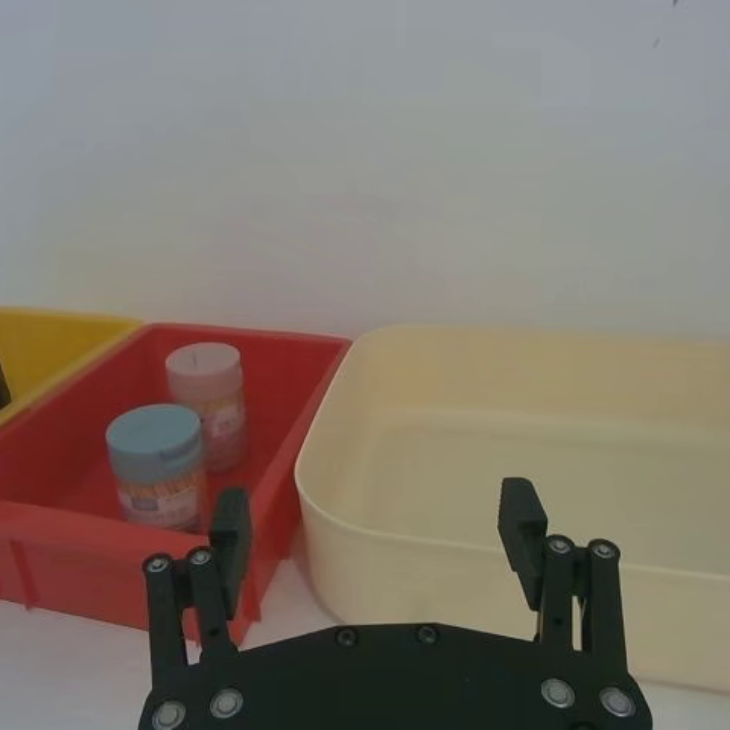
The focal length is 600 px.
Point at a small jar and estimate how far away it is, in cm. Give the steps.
Position in the image: (155, 440)
Endpoints: (115, 474), (203, 465)
Size in the image = √((203 - 115)² + (474 - 465)²) = 88 px
True size ≈ 4.3 cm
Depth = focal length · true size / size in the image = 600 · 4.3 / 88 = 29.3 cm
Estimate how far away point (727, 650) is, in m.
0.245
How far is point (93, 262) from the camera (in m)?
0.525
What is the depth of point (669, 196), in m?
0.395
